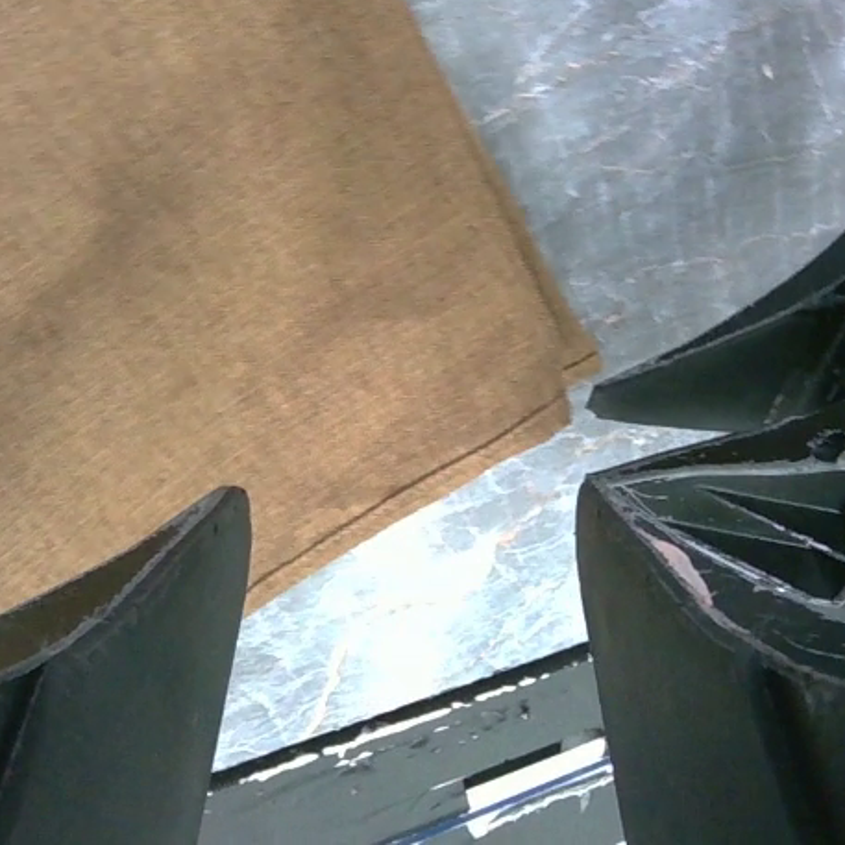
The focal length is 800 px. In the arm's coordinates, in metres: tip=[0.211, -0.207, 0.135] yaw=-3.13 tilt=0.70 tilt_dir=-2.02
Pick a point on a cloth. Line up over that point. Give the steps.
Cloth: at (48, 233)
Spot straight below the gripper: (277, 368)
Error right in the image ~ -0.064 m
Error up in the image ~ 0.046 m
Image right, in the arm's axes = (cos(yaw), sin(yaw)) = (cos(-3.13), sin(-3.13)) = (-1.000, -0.012)
Image up, in the arm's axes = (-sin(yaw), cos(yaw)) = (0.012, -1.000)
Move = error right * image right + error up * image up = -0.064 * (-1.000, -0.012) + 0.046 * (0.012, -1.000) = (0.065, -0.045) m
New position = tip + move = (0.211, -0.207) + (0.065, -0.045) = (0.276, -0.252) m
Length of the move = sqrt(0.065**2 + (-0.045)**2) = 0.079 m
Lined up to begin with (within 0.02 m)? 0.079 >= 0.02, so no
